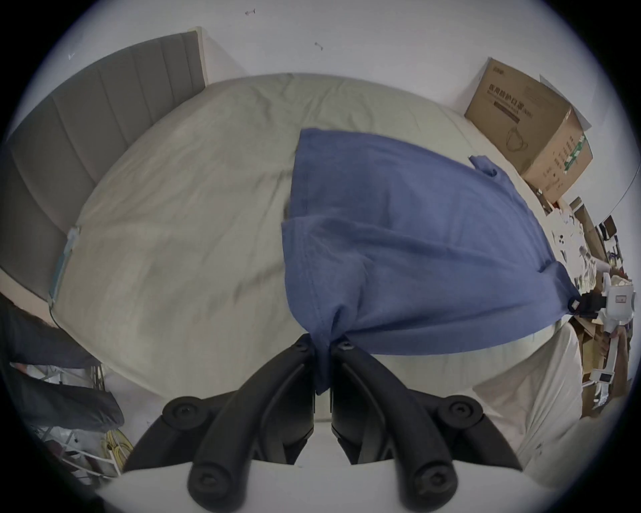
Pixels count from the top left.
Is it the case that the spot at pixel (398, 343) lies farther from the camera than the spot at pixel (464, 267)? Reply YES or NO. -> NO.
What's the camera depth reading for the spot at pixel (487, 247)? I need it in centimeters. Number only. -> 22.3
I'd like the distance from the camera to the spot at pixel (321, 222). I need it in centimeters. Number only. -> 19.6
i need the depth for the spot at pixel (330, 205)
I need it in centimeters. Number only. -> 21.8
I'd like the distance from the camera to the spot at pixel (227, 357). I need it in centimeters. Number only. -> 13.7
Where along the depth axis is the spot at pixel (248, 335), counting from the camera? I need it in centimeters. Number only. -> 14.8
